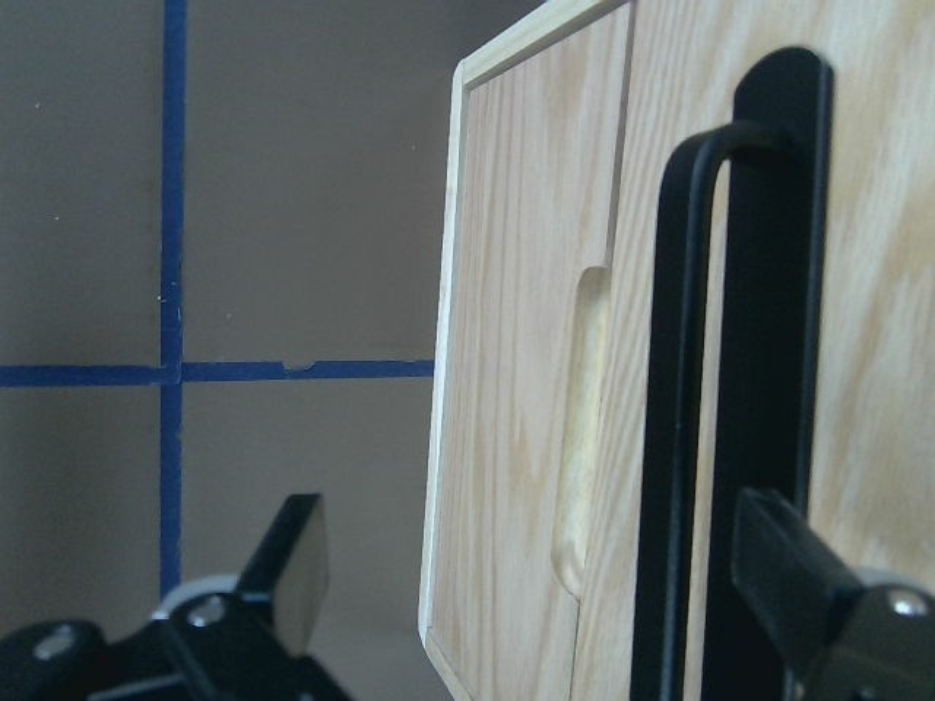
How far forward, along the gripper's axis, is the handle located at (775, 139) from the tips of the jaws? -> That'd be 0.02 m.
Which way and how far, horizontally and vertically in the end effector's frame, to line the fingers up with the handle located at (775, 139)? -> Move the gripper 0.06 m right and 0.09 m up.
